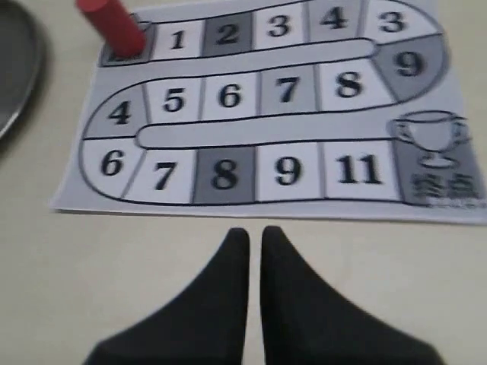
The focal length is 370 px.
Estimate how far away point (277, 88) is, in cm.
29.4
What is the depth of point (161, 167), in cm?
28.4
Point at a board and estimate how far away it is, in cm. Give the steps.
Pixel: (269, 108)
Edge pixels: (86, 101), (463, 112)
Size in the image = √((463 − 86)² + (112 − 101)²) = 377 px
Physical size ≈ 29.6 cm
Distance from the camera = focal length × physical size / size in the image = 370 × 29.6 / 377 = 29.1 cm
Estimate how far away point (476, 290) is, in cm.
20.4
